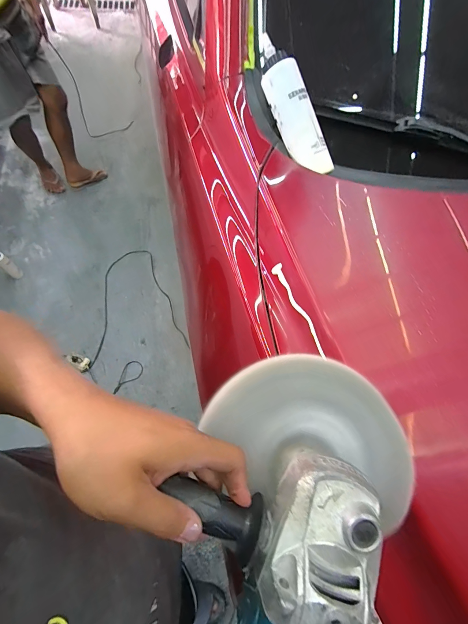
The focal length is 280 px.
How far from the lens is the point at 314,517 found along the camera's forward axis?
0.706 feet

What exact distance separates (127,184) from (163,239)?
531 millimetres

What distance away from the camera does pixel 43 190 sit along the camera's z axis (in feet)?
5.771

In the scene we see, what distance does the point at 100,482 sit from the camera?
0.564 ft

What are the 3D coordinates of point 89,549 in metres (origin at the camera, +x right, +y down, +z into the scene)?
(-0.121, 0.199, 0.236)

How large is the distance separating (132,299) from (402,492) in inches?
56.14

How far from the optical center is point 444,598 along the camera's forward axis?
1.064 meters

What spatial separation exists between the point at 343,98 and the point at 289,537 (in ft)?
2.021

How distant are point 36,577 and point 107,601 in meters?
0.077

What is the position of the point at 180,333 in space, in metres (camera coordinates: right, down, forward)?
(-0.273, 0.107, 1.431)

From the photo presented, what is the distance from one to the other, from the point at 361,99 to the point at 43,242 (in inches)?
68.25

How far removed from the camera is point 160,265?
1628 mm

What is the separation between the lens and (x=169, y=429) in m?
0.202

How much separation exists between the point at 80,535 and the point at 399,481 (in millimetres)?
312

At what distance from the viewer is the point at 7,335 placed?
0.271 m

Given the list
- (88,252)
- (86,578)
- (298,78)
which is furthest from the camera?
(88,252)

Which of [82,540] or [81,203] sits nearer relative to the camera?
[82,540]

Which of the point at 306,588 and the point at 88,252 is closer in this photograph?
the point at 306,588

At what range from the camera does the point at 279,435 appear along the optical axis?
1.002ft

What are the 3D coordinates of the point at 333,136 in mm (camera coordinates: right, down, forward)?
(169, -299, 480)

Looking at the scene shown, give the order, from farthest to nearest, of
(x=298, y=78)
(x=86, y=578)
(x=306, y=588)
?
(x=298, y=78) → (x=86, y=578) → (x=306, y=588)

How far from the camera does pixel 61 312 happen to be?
58.12 inches
